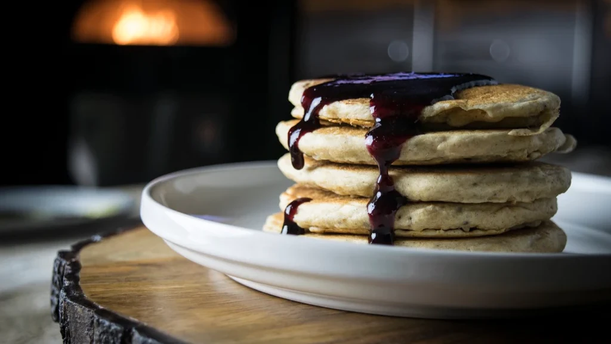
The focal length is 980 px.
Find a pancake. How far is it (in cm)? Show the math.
Location: (490, 244)
Endpoints: (263, 229), (564, 244)
Size in pixels = sqrt((564 - 263)^2 + (244 - 229)^2) = 301 px
True size: about 11.9 cm
Depth = focal length * true size / size in pixels = 980 * 11.9 / 301 = 38.7 cm
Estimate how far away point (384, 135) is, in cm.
36.3
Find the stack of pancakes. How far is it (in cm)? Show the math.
Location: (437, 171)
Endpoints: (285, 174), (568, 171)
Size in pixels = sqrt((568 - 285)^2 + (174 - 171)^2) = 283 px
True size: about 11.0 cm
Depth = focal length * true size / size in pixels = 980 * 11.0 / 283 = 38.1 cm
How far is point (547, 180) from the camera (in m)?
0.39
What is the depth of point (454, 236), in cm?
37.7
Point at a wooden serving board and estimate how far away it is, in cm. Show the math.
Location: (231, 310)
Endpoints: (55, 285), (603, 340)
Size in pixels = sqrt((603 - 55)^2 + (340 - 285)^2) = 551 px
True size: about 19.9 cm
Depth = focal length * true size / size in pixels = 980 * 19.9 / 551 = 35.4 cm
